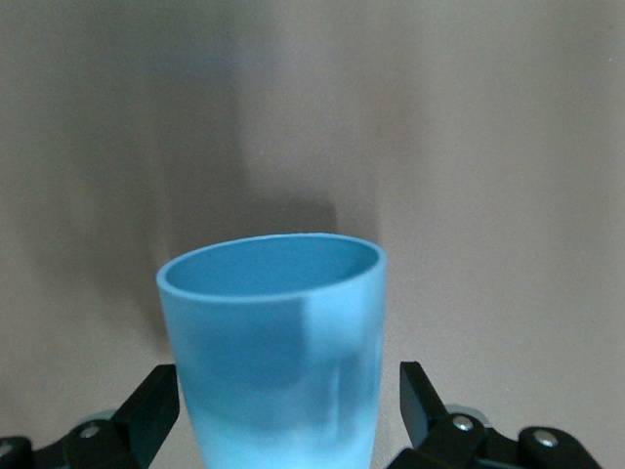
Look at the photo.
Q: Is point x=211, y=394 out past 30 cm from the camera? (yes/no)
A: no
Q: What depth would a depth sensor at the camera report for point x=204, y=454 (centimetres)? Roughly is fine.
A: 14 cm
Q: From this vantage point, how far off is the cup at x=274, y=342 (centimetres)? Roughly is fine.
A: 11 cm
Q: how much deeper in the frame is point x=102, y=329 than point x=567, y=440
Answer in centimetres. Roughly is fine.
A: 7 cm
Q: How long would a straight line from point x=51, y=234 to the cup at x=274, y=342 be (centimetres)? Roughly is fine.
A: 12 cm
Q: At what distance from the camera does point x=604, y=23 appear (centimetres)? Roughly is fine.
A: 19 cm
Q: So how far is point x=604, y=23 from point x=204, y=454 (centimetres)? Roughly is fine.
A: 27 cm
